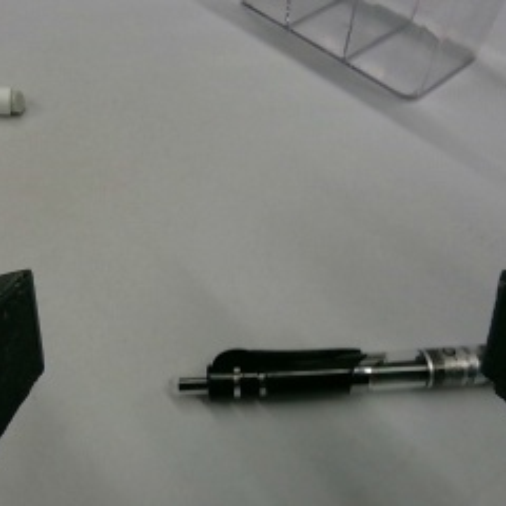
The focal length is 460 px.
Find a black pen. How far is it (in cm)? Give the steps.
Position in the image: (247, 374)
Endpoints: (331, 348), (333, 392)
Size in pixels = sqrt((333 - 331)^2 + (392 - 348)^2) = 44 px
Actual size ≈ 1.3 cm
Depth = focal length * actual size / size in pixels = 460 * 1.3 / 44 = 13.6 cm
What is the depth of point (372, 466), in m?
0.130
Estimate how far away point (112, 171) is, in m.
0.197
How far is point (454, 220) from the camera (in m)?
0.179
